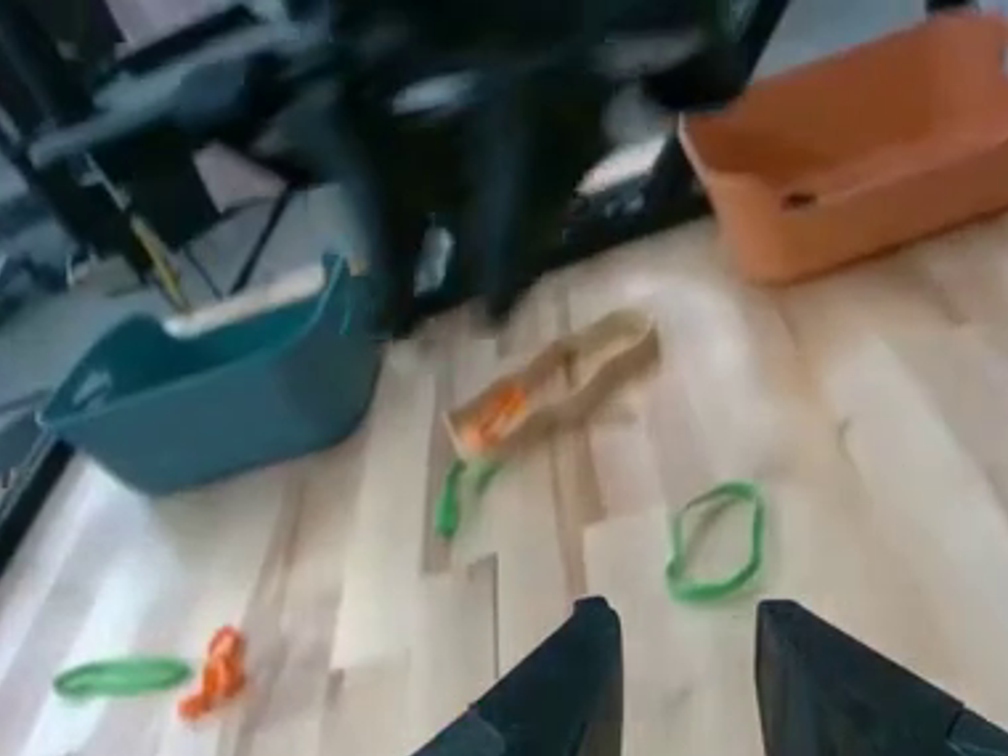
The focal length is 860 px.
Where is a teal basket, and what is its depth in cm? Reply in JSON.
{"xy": [184, 409], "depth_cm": 51.9}
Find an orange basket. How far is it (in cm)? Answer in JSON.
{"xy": [874, 147], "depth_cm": 59.3}
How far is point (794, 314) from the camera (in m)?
0.501
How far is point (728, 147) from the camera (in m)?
0.582
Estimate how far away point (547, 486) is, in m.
0.457
